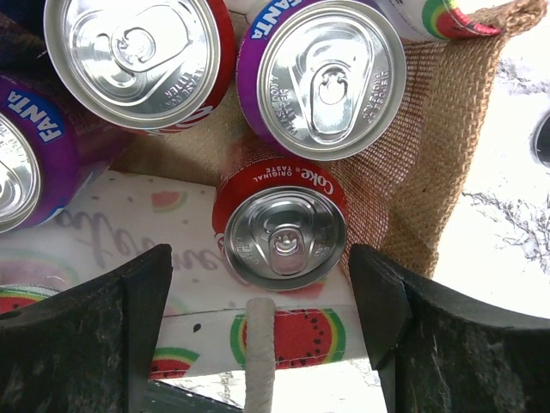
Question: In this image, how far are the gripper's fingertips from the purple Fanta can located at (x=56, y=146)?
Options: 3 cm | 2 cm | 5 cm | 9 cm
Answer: 9 cm

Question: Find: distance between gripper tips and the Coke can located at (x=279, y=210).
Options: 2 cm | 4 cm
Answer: 2 cm

